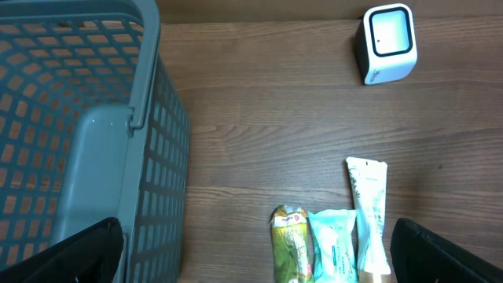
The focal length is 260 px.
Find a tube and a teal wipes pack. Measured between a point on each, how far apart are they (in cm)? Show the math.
Tube: at (367, 170), depth ≈ 45.3 cm
Teal wipes pack: at (332, 222), depth ≈ 42.8 cm
Gap in the image plane ≈ 11.0 cm
Depth gap = 45.3 − 42.8 = 2.5 cm
Distance = √(gap in the image plane² + depth gap²) = √(11.0² + 2.5²) = 11.3 cm
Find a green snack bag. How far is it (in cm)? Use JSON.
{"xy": [288, 221], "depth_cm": 42.0}
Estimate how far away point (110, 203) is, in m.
0.463
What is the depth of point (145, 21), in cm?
25.3
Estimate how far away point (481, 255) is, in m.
0.423
